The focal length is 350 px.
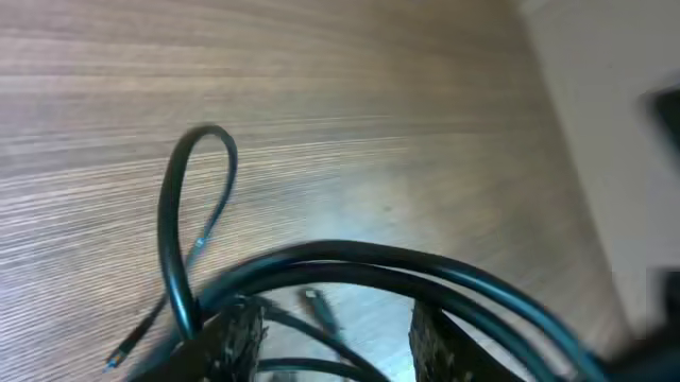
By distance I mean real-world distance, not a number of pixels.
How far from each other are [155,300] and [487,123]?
488mm

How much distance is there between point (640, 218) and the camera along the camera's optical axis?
608mm

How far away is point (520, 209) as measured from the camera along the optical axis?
522 millimetres

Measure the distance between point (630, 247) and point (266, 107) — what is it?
2.299 ft

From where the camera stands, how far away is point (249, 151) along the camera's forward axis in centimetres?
29.6

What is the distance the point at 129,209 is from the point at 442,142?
36.0 cm

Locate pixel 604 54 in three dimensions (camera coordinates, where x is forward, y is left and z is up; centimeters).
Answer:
(60.7, -46.9, 24.5)

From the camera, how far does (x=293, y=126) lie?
1.073 feet

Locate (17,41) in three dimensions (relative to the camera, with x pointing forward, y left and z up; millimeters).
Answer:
(223, 210, 98)

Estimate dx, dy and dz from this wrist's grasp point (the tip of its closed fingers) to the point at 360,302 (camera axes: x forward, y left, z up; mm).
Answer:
(230, -20, -71)

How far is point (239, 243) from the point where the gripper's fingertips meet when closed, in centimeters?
19.6

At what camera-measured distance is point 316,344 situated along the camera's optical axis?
0.291 meters

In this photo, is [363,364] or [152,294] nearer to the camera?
[152,294]

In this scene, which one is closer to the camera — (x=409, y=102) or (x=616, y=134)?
(x=409, y=102)

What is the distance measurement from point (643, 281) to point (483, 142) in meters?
0.432

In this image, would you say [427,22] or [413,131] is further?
[427,22]

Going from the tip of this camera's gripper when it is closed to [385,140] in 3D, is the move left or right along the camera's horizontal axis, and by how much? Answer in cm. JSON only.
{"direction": "right", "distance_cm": 5.1}

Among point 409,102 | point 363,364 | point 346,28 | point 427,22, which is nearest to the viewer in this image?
point 363,364

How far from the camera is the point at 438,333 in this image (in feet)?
0.239

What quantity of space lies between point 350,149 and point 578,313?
19.18 inches

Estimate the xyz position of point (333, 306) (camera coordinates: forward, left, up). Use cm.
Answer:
(30.8, 0.7, -10.2)

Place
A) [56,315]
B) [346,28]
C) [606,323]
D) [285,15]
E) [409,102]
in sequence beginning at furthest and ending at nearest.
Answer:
[606,323] → [409,102] → [346,28] → [285,15] → [56,315]

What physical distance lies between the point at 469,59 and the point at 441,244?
309 millimetres

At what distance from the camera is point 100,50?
0.814 ft

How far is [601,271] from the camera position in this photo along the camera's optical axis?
0.636 metres

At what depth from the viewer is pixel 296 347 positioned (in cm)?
28.1

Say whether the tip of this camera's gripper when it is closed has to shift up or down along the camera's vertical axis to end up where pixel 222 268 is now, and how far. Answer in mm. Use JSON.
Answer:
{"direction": "down", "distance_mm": 25}
